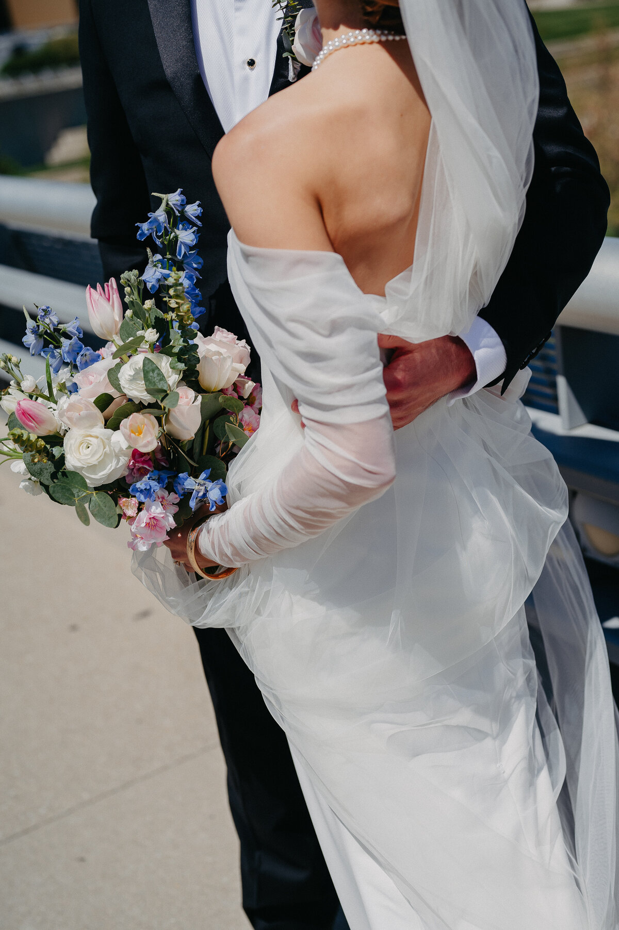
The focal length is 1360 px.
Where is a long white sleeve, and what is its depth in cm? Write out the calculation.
Location: (324, 393)
Opposite edges: (299, 543), (319, 253)
Span in pixels = √((319 − 299)² + (543 − 253)²) = 291 px
True span ≈ 30.4 cm
Distance from the camera = focal length × true span / span in pixels = 1360 × 30.4 / 291 = 142.1 cm
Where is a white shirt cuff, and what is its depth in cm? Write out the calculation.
Location: (482, 357)
Opposite edges: (468, 396), (489, 322)
Span in pixels = √((489 − 468)² + (396 − 322)²) = 77 px
True span ≈ 9.1 cm
Distance from the camera = focal length × true span / span in pixels = 1360 × 9.1 / 77 = 160.7 cm
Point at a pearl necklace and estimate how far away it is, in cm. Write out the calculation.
Location: (355, 41)
Opposite edges: (314, 57), (405, 35)
Span in pixels = √((405 − 314)² + (57 − 35)²) = 94 px
True span ≈ 9.7 cm
Distance from the camera = focal length × true span / span in pixels = 1360 × 9.7 / 94 = 140.3 cm
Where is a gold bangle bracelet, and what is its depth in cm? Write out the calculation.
Location: (193, 554)
Opposite edges: (192, 526), (216, 580)
Span in pixels = √((216 − 192)² + (580 − 526)²) = 59 px
True span ≈ 7.4 cm
Distance from the camera = focal length × true span / span in pixels = 1360 × 7.4 / 59 = 170.6 cm
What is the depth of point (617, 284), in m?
1.88
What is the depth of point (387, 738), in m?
1.61
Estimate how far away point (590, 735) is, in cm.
179.4
